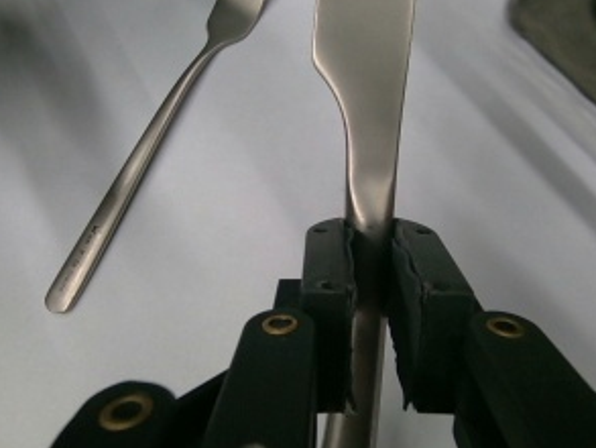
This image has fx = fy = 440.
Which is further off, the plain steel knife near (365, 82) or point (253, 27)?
point (253, 27)
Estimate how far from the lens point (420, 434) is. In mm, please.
139 millimetres
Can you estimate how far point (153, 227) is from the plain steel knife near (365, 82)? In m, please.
0.126 metres
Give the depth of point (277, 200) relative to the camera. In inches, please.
6.8 inches
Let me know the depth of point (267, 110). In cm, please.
18.3 centimetres
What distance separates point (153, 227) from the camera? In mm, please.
184 millimetres
